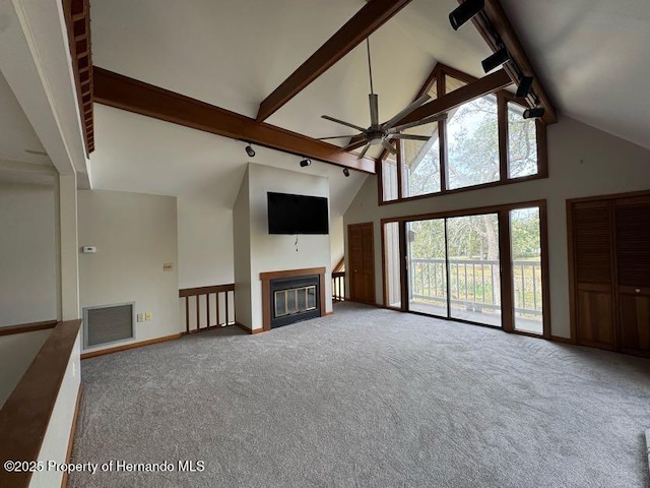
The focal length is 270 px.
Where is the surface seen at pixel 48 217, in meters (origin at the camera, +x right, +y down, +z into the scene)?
(-3.66, -0.36, 3.59)

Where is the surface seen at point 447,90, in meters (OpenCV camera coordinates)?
(2.21, -2.76, 4.92)

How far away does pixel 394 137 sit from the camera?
129 inches

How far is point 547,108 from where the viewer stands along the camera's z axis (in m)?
3.45

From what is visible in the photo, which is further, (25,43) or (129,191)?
(129,191)

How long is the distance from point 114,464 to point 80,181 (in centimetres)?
331

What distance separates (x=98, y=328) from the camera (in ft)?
12.8

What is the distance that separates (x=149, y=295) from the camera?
14.2 feet

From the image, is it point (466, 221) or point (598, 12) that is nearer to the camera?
point (598, 12)

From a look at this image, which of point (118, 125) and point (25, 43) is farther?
point (118, 125)

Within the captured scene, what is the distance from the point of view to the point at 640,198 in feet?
10.8

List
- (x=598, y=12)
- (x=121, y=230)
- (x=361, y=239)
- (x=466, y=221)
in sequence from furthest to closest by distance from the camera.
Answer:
(x=361, y=239), (x=466, y=221), (x=121, y=230), (x=598, y=12)

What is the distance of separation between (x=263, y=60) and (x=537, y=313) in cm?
552

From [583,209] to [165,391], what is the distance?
5586 millimetres

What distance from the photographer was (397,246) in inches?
250

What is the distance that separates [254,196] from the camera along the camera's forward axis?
15.4 ft

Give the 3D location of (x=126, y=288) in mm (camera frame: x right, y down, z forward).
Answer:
(-3026, 673, 4145)

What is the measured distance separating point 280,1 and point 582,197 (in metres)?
4.50

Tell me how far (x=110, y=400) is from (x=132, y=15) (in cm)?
374

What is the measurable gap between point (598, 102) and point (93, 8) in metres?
5.08

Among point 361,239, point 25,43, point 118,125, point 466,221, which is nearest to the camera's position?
point 25,43

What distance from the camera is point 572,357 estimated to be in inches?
132

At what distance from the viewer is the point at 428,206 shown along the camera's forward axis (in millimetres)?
5297
